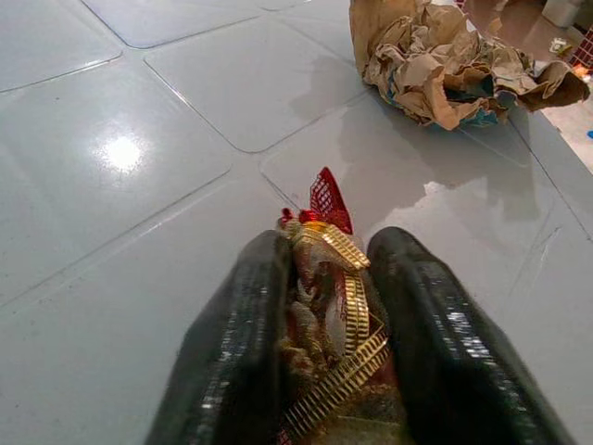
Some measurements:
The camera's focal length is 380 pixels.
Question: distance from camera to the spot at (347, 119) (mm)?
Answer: Approx. 176mm.

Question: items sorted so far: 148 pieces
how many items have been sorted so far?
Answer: 148 pieces

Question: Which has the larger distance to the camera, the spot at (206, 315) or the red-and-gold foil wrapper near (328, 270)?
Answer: The red-and-gold foil wrapper near (328, 270).

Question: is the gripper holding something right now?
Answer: yes, there's something held between its two fingers.

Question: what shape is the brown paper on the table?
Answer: it's an irregular, scrunched-up shape.

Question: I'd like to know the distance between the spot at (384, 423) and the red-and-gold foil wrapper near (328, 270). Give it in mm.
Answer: Approx. 35mm.

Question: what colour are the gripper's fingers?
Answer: the gripper's fingers are black.

